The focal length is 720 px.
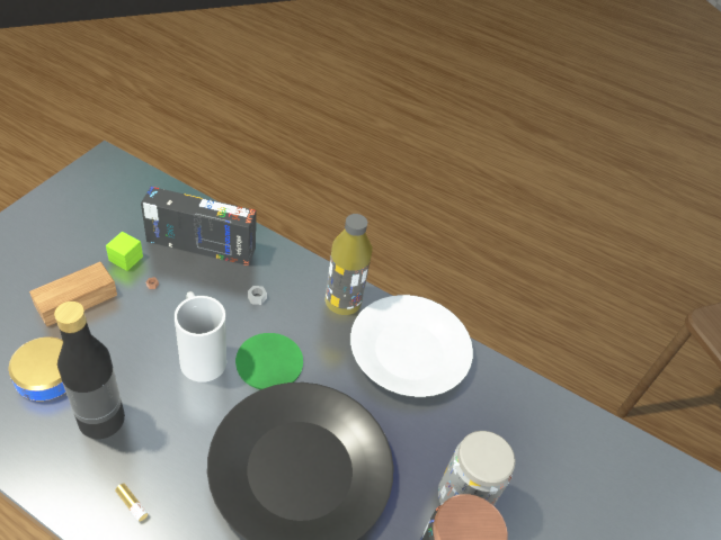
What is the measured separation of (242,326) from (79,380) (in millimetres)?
292

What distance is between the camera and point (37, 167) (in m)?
2.506

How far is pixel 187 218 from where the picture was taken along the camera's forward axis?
1.080m

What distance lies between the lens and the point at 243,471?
2.958 ft

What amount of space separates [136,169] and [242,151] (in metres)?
1.470

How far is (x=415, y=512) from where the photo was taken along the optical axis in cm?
90.2

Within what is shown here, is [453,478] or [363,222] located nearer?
[453,478]

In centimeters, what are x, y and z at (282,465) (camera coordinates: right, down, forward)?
(-10.1, 25.1, 91.6)

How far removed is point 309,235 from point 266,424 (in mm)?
1534

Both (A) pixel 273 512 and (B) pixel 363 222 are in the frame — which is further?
(B) pixel 363 222

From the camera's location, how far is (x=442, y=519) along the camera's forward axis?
0.780 metres

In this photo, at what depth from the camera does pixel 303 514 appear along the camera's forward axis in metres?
0.877

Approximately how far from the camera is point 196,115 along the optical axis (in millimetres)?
2801

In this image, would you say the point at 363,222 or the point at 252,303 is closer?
the point at 363,222

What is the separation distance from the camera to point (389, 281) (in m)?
2.354

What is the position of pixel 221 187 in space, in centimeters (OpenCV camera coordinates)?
(-50.0, -29.7, 255.0)

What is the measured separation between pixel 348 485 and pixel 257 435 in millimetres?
135

